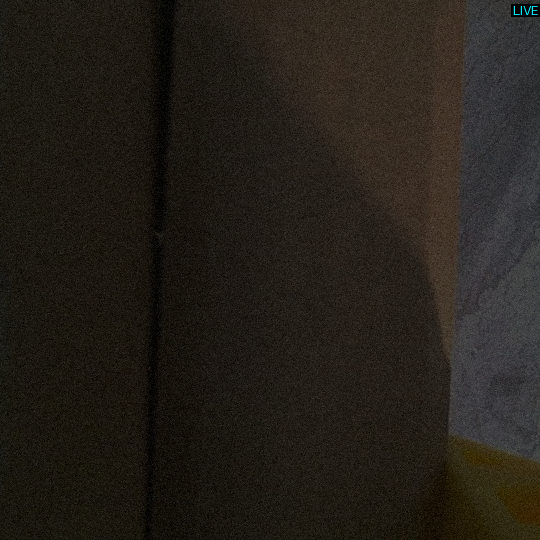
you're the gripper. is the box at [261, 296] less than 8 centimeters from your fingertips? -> Yes.
